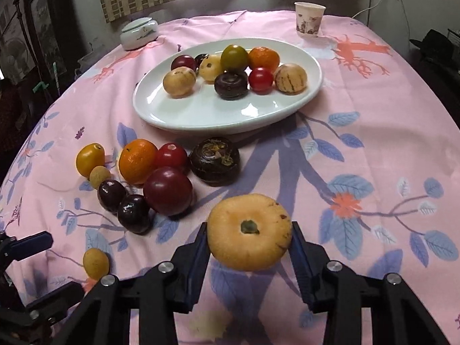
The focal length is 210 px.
<question>For the larger pale yellow fruit near (249,229), is its width over 2 centimetres?</question>
<answer>Yes.</answer>
<question>whats closer to the camera the dark brown fruit near (215,159) or the small tan fruit near (290,76)</question>
<answer>The dark brown fruit.</answer>
